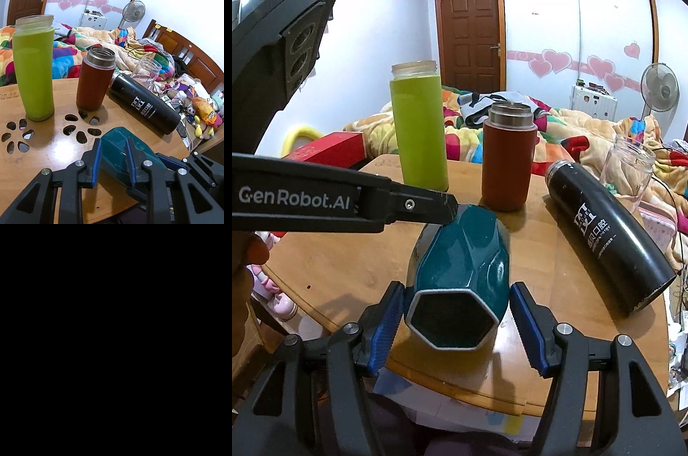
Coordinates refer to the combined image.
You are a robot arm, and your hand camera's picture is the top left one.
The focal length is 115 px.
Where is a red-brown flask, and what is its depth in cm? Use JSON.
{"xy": [93, 80], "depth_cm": 18.7}
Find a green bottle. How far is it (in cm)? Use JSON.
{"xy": [34, 74], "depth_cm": 12.0}
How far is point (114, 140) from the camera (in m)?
0.139
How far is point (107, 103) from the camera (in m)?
0.285
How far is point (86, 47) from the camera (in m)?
0.579
